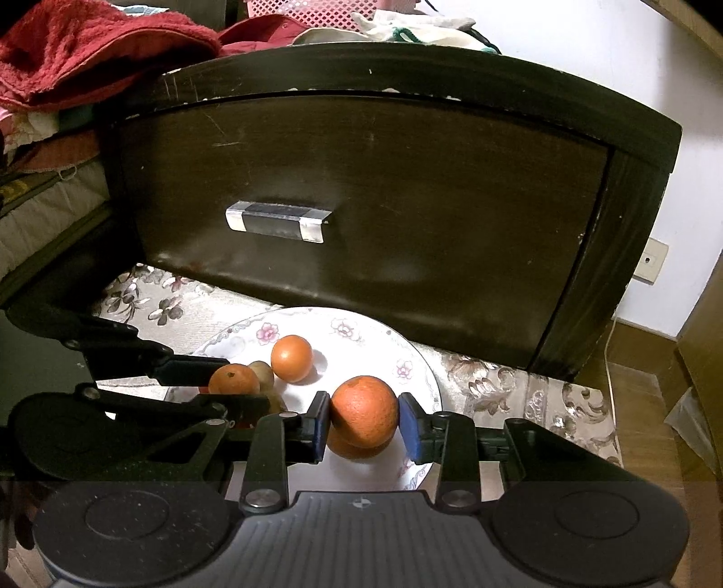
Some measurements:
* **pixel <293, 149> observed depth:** 8 inches
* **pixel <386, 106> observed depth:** 7 inches
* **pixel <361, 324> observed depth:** 10 inches
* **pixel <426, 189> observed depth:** 8 inches
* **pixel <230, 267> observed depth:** 12 inches
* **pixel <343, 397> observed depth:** 5 inches
